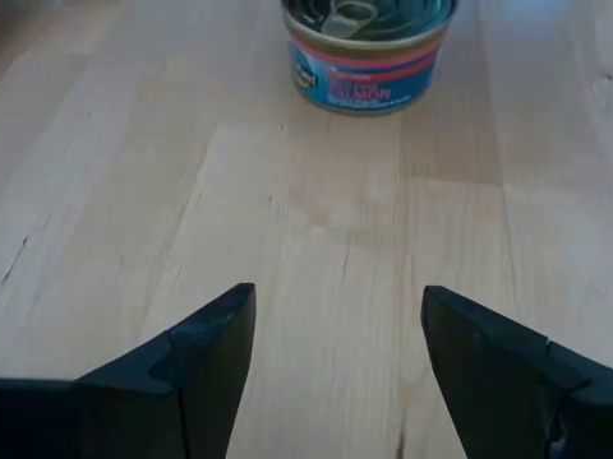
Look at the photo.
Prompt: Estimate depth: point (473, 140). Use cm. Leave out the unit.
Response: 20.0

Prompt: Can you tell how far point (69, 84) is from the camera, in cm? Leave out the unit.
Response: 22.4

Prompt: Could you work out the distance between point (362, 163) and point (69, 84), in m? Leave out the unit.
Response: 0.168

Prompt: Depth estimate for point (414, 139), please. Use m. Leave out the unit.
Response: 0.201

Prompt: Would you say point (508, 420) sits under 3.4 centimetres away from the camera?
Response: no

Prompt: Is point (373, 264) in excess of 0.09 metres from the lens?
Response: yes

